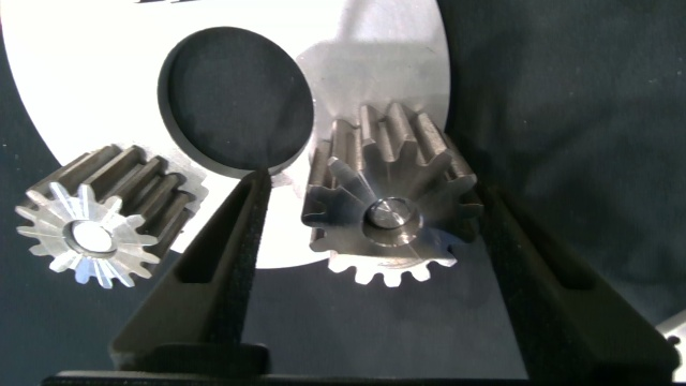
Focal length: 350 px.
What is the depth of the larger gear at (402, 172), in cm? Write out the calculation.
Real size ≈ 5.2 cm
Edge pixels: (355, 265), (430, 120)
Apparent size = √((430 - 355)² + (265 - 120)²) = 163 px
Distance from the camera = focal length × real size / apparent size = 350 × 5.2 / 163 = 11.2 cm
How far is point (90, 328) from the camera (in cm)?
18.1
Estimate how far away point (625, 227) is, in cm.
15.8
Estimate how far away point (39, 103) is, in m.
0.115
